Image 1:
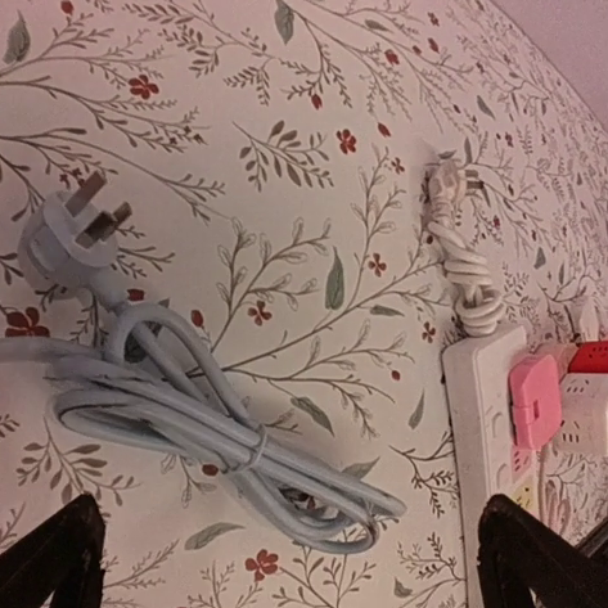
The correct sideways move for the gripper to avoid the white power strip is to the left.
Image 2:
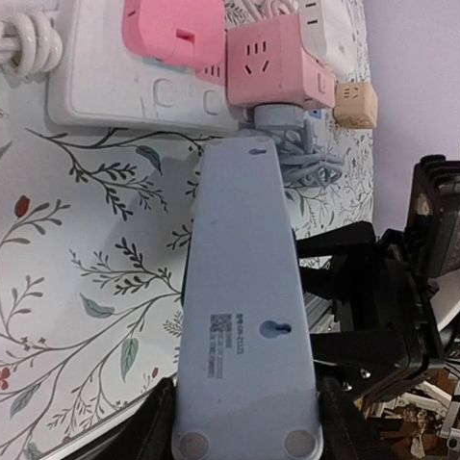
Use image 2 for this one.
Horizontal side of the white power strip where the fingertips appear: right
